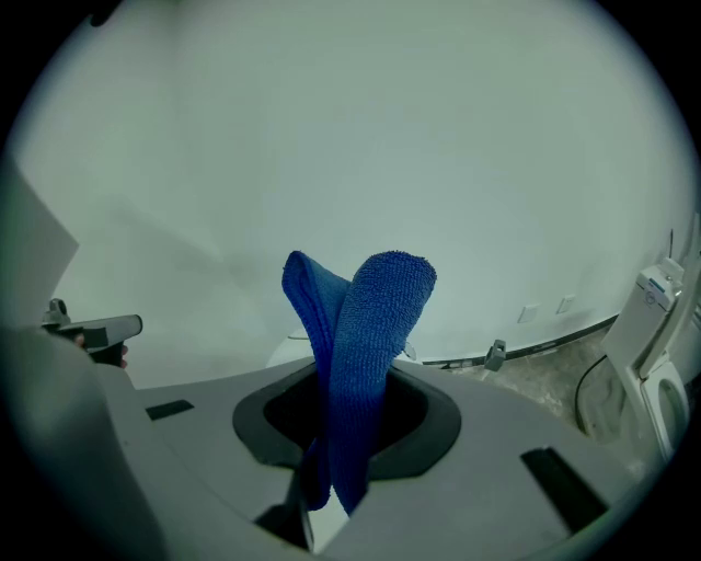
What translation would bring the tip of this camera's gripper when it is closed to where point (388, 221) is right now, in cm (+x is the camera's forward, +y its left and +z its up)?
(34.7, -11.2, 21.3)

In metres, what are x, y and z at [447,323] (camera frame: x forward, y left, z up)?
(0.602, -0.388, -0.187)

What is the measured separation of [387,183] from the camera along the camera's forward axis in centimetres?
40.0

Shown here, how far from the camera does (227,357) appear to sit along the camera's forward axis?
58.1cm

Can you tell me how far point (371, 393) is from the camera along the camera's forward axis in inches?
2.97

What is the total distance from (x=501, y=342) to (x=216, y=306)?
3.594ft

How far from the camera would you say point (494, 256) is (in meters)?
0.44

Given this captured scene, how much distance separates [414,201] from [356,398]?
0.46 metres

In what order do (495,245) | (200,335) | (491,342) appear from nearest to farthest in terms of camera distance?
(495,245), (200,335), (491,342)

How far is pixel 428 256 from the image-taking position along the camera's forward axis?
48.5 centimetres

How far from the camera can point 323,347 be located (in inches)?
3.53

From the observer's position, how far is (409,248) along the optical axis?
483mm

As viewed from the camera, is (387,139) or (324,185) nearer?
(387,139)

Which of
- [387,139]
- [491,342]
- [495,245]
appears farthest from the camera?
[491,342]

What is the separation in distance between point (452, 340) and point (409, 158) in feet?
2.34

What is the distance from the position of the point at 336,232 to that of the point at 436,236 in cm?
29.9

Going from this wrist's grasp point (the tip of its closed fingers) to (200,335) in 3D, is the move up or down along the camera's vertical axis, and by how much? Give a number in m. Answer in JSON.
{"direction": "down", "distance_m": 0.173}

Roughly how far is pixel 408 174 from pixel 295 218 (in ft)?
1.17

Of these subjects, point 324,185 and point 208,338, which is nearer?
point 324,185

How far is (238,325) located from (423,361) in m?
0.91

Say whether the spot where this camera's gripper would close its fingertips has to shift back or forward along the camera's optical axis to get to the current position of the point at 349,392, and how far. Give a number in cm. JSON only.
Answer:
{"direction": "back", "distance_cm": 3.2}

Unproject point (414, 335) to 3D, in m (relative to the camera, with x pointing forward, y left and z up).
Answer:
(0.660, -0.270, -0.249)

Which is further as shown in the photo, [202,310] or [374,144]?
[202,310]

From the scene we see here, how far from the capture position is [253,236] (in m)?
0.56

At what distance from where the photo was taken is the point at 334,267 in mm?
560

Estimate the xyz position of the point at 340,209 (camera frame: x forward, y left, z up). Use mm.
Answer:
(460, 33, 197)

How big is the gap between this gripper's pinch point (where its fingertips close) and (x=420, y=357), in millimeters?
788
